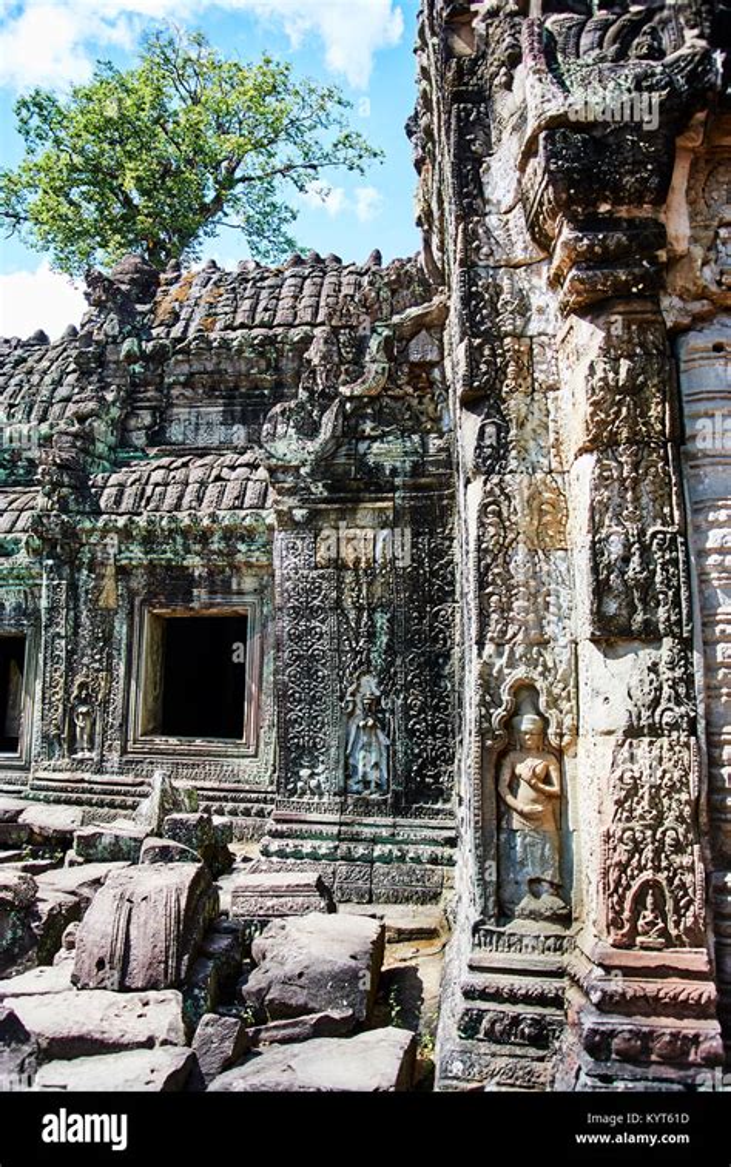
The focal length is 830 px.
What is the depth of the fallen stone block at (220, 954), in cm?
419.5
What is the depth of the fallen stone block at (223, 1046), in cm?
318.4
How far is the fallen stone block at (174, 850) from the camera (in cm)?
495.3
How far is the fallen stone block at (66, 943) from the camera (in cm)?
434.8
